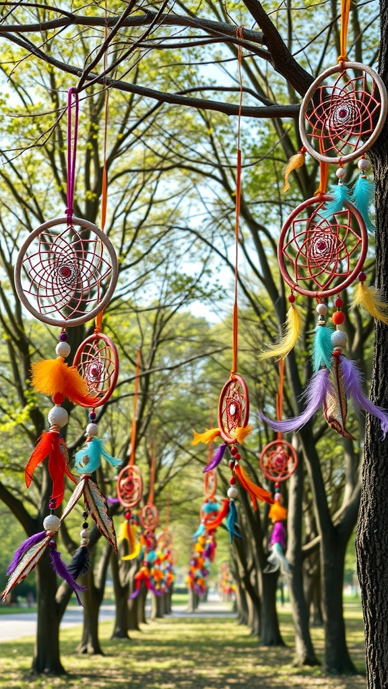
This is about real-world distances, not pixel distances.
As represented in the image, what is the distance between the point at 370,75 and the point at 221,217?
318 inches

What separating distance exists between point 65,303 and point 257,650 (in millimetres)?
14118

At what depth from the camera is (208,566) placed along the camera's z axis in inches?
882

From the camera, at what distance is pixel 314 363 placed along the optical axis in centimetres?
326

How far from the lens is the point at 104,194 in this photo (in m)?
4.01

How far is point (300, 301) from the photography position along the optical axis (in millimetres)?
11992

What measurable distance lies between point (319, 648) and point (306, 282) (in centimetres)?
820

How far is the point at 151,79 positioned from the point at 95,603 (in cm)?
927

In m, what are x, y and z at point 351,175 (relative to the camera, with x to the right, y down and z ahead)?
(2.20, -2.36, 10.55)

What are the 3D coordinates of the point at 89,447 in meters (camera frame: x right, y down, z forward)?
(-0.53, 0.52, 3.85)

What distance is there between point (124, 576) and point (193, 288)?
945 cm

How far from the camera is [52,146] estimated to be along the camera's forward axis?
10.0 m

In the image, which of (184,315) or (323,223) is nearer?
(323,223)

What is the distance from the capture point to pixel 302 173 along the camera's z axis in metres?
9.88

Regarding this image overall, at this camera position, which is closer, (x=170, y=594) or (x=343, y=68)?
(x=343, y=68)

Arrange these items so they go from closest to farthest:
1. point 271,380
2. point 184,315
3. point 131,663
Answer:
1. point 131,663
2. point 271,380
3. point 184,315

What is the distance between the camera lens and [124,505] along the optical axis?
322 inches

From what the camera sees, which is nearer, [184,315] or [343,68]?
[343,68]

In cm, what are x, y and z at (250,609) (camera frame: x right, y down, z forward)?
(165, 777, 2208)

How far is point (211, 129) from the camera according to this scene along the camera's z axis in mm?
10602

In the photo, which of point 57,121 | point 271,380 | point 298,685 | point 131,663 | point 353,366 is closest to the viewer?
point 353,366

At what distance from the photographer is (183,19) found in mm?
4199

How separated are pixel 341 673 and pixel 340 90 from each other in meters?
9.68
